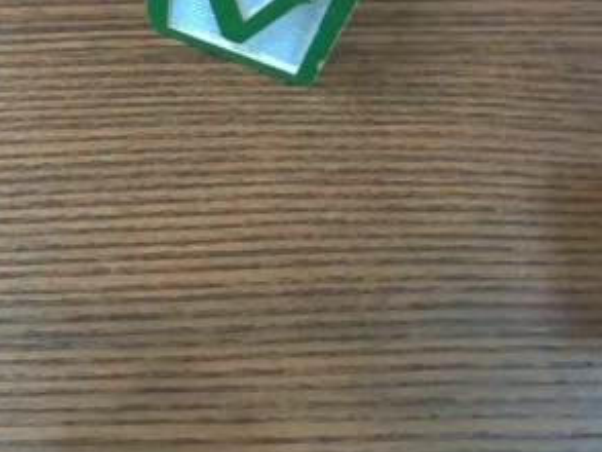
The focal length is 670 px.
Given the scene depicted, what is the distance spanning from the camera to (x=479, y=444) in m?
0.109

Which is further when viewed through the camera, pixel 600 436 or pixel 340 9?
pixel 600 436

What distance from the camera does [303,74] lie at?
0.369 feet

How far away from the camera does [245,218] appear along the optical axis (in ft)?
0.360

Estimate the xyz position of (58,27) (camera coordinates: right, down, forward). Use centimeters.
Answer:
(-4.1, -3.4, 11.1)

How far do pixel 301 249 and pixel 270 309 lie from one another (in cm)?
1.1

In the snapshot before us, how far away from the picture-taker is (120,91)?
0.110m

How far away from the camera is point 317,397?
10.5cm

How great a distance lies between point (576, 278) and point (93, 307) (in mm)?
80

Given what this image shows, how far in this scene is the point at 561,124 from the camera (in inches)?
4.96

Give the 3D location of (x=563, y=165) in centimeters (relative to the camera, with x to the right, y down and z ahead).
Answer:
(4.4, -1.0, 12.4)

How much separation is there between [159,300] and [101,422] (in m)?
0.021

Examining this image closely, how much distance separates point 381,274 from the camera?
11.3 centimetres

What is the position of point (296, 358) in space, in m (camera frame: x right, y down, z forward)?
(-0.001, 0.021, 0.106)

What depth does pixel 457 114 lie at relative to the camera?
0.401 feet

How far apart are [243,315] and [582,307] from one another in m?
0.056

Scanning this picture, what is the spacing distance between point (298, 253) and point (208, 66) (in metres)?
0.035

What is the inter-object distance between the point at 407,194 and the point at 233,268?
3.2 cm

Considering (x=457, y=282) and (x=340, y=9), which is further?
(x=457, y=282)

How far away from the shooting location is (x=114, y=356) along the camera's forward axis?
100 millimetres
